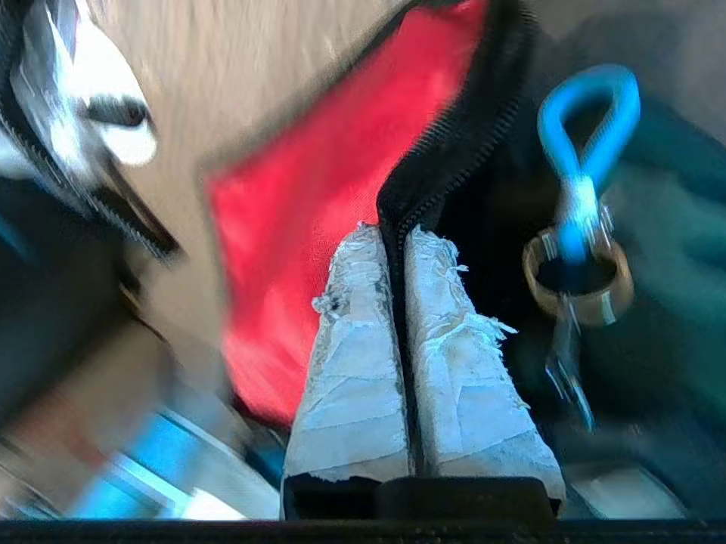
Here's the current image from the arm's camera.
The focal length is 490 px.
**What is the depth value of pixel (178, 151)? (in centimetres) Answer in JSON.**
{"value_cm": 41.1}

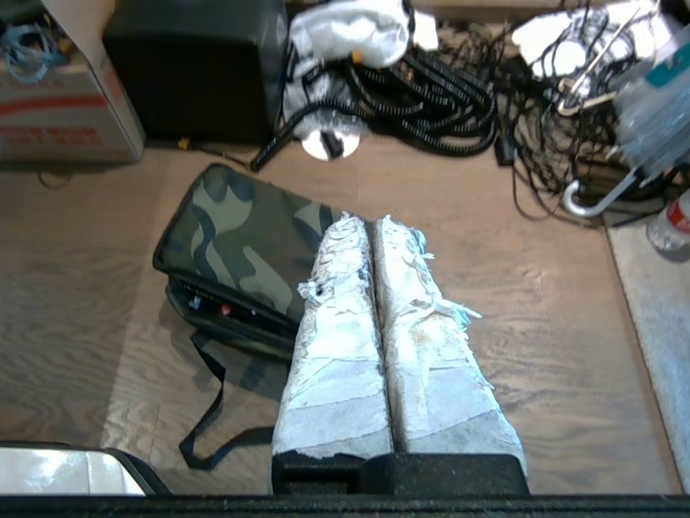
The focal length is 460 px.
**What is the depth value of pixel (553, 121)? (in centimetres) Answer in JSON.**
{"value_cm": 96.7}

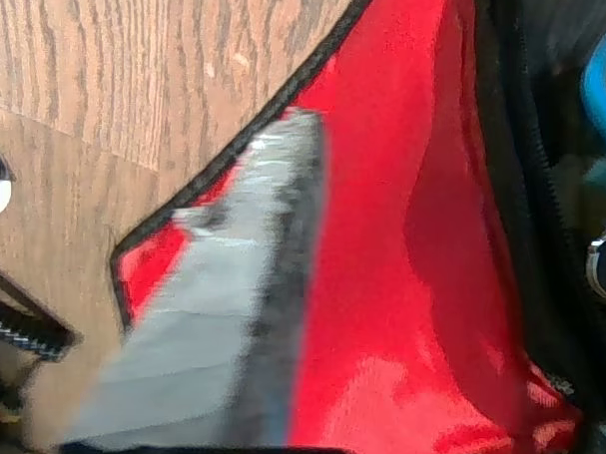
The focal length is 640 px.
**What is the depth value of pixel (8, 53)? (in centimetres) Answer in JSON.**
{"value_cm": 35.8}

